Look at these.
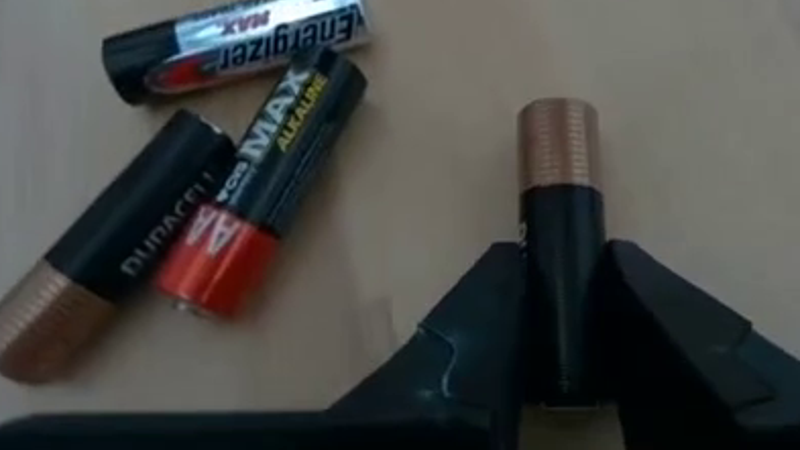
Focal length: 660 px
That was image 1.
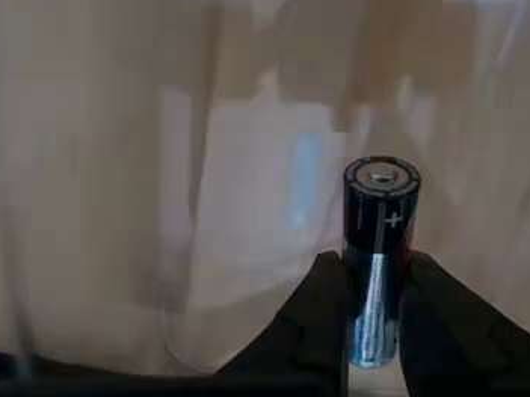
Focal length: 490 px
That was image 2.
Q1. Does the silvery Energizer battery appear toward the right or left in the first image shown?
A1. left

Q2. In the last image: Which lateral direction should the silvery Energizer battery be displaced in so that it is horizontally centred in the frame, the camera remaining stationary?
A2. left

